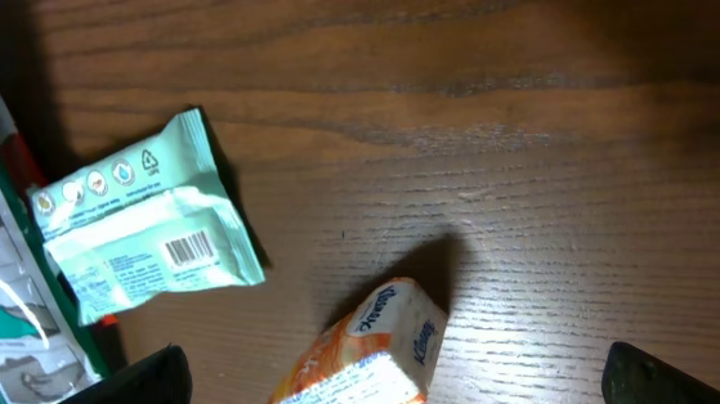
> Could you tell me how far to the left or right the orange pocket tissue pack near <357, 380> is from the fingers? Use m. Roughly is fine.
It comes to 0.01 m left.
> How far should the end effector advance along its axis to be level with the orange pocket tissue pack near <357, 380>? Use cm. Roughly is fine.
4 cm from the fingertips.
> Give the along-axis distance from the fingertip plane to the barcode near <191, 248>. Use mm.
107 mm from the fingertips.
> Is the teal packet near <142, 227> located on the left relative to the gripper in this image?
Yes
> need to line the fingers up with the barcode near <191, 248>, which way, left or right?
Should be left.
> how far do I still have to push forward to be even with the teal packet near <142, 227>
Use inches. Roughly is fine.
4 in forward.
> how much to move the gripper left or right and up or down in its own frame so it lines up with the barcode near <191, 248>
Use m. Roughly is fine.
You'd move 0.10 m left and 0.02 m down.
